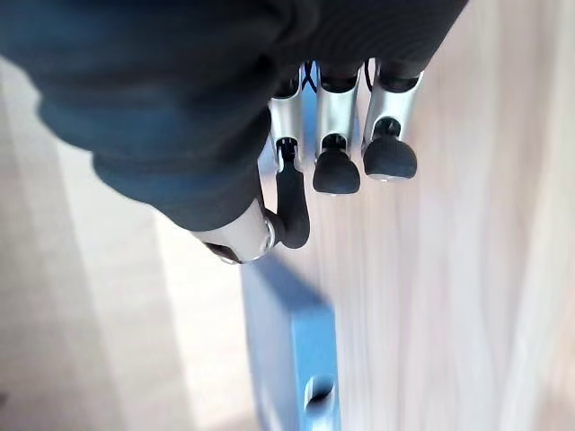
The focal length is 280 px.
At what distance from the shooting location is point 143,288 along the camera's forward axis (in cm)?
45.6

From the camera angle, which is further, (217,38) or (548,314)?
(548,314)

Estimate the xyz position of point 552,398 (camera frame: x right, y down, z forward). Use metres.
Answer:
(0.130, 0.079, 0.130)

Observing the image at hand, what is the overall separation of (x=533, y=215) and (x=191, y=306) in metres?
0.456

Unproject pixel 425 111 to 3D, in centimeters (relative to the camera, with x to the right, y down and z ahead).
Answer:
(7.9, -6.2, 14.8)

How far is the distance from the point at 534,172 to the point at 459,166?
0.029m

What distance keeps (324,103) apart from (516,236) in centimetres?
10.4

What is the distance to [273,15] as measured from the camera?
48 mm

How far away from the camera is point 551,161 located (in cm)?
11.0

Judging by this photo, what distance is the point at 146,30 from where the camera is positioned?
3.9 cm

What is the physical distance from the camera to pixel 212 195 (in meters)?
0.067

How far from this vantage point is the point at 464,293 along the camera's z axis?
151 millimetres

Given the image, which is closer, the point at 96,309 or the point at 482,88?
the point at 482,88

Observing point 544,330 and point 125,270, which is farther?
point 125,270

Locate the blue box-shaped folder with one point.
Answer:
(293, 364)

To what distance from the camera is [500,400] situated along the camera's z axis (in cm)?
14.8

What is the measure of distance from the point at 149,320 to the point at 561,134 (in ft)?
1.688

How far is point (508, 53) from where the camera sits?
0.369 ft
